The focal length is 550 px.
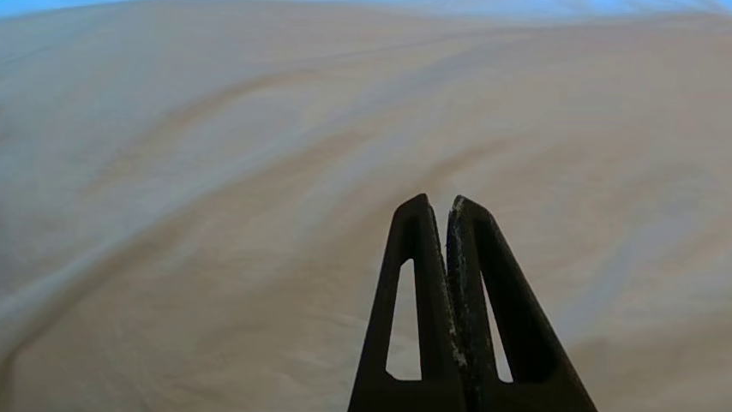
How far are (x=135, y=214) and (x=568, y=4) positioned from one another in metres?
0.462

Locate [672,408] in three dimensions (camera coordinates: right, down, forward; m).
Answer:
(0.168, 0.111, 0.283)

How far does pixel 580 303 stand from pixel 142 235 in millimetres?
271

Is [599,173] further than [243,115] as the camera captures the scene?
No

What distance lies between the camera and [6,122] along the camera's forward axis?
1.389 ft

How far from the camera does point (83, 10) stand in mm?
502

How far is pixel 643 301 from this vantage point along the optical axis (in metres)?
0.291

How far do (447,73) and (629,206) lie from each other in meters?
0.157

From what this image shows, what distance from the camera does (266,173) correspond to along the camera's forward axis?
359mm

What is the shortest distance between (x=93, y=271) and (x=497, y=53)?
1.056 feet

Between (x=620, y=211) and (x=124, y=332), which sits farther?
(x=124, y=332)

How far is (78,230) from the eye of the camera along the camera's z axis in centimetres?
37.6

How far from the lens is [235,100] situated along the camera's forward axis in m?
0.403

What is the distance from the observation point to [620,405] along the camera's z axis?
0.940ft

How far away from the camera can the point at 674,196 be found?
1.041 feet

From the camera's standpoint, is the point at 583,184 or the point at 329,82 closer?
the point at 583,184

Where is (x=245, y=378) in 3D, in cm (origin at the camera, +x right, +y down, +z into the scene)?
(-7.7, 11.1, 35.5)
